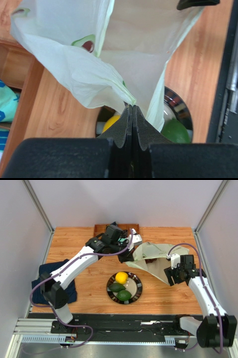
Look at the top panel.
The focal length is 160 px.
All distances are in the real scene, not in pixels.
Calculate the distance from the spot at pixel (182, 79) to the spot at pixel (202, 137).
154mm
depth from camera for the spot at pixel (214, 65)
399mm
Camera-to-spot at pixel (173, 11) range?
318mm
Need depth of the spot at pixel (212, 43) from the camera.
404mm
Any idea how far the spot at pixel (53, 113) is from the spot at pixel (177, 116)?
294mm
